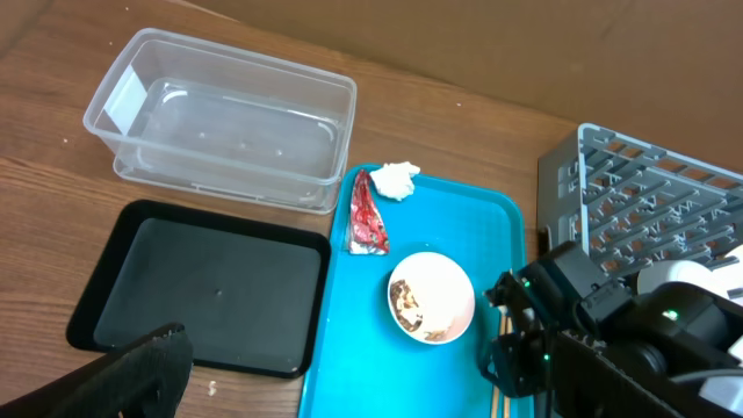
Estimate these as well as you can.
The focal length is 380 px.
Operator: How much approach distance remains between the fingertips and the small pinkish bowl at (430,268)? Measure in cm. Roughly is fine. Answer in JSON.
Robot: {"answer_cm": 37}
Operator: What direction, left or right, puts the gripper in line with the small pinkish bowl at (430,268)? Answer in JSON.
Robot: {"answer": "right"}
